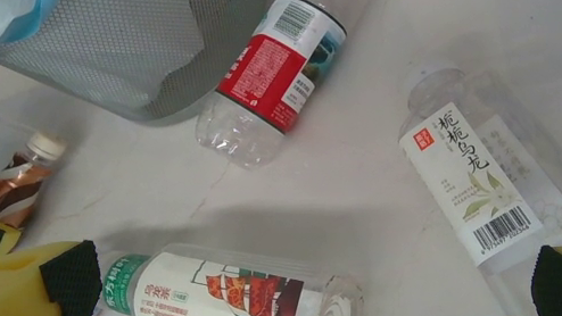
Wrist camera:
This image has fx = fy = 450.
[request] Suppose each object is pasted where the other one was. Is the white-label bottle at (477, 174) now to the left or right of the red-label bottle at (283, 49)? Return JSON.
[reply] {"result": "left"}
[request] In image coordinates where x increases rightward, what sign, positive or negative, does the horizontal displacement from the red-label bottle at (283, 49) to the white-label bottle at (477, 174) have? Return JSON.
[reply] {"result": "positive"}
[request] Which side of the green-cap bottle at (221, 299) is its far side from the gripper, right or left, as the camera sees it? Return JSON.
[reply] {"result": "left"}
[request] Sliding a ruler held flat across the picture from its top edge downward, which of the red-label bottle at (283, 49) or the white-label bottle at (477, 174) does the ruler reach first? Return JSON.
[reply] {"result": "the red-label bottle"}
